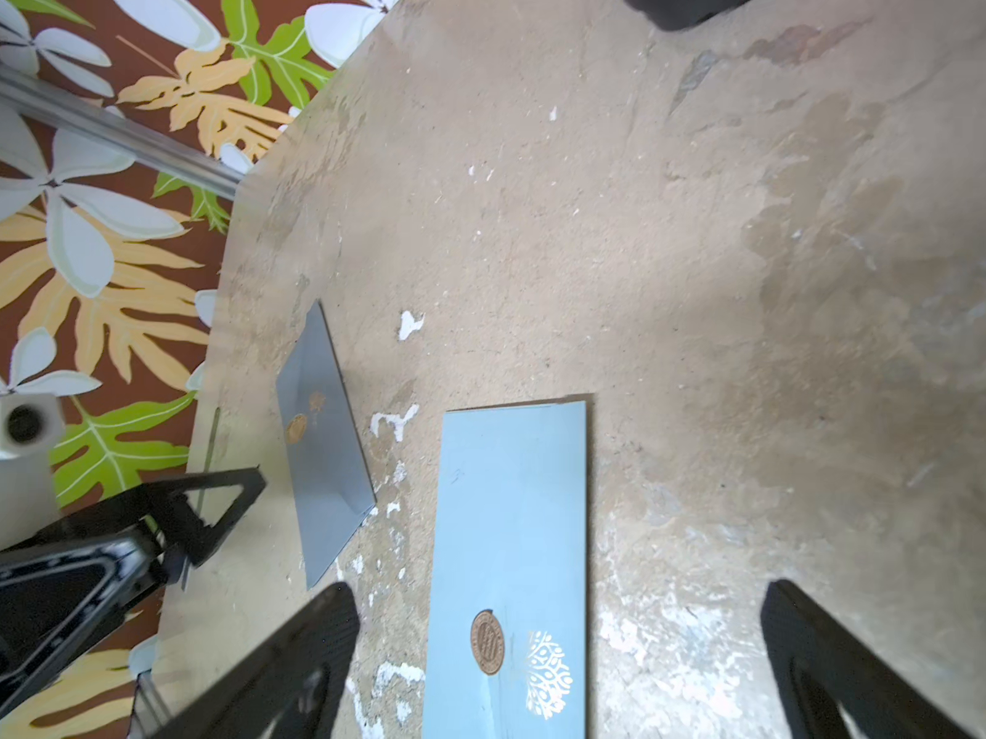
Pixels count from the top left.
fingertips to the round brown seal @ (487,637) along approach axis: 7 cm.
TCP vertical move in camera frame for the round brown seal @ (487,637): Down.
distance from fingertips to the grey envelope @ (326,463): 32 cm.
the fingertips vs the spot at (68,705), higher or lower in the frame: Higher.
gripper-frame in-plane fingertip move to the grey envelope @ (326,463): 19 cm to the left, 13 cm down.
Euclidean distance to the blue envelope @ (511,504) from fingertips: 12 cm.
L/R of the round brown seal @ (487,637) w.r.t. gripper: Left.
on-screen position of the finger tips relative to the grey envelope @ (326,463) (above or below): Below.
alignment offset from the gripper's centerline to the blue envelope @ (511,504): 2 cm to the left, 7 cm down.
